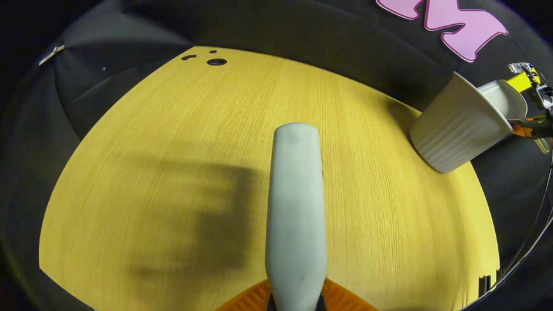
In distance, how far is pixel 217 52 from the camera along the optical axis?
521 mm

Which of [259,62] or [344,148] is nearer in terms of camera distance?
[344,148]

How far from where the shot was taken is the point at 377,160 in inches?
14.00

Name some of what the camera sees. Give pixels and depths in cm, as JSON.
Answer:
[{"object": "garbage bin", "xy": [456, 126], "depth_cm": 30.9}]

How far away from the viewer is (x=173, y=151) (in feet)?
0.892

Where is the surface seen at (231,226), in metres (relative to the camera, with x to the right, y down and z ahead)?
(-0.054, 0.092, 0.218)

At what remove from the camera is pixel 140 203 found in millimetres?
210

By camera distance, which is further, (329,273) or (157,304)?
(329,273)

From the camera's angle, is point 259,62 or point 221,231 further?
point 259,62

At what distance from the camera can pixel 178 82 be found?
1.273ft

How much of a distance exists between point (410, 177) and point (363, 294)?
10.93 inches

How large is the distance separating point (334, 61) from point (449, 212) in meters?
0.547

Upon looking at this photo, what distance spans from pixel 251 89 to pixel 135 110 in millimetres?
239

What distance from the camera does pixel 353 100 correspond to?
1.588 feet

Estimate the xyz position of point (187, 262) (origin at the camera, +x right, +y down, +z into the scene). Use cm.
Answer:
(-10.1, 12.6, 17.8)

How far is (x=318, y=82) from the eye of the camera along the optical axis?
0.503 meters

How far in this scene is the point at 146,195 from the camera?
0.219 metres

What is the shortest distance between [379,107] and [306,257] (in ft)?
1.758
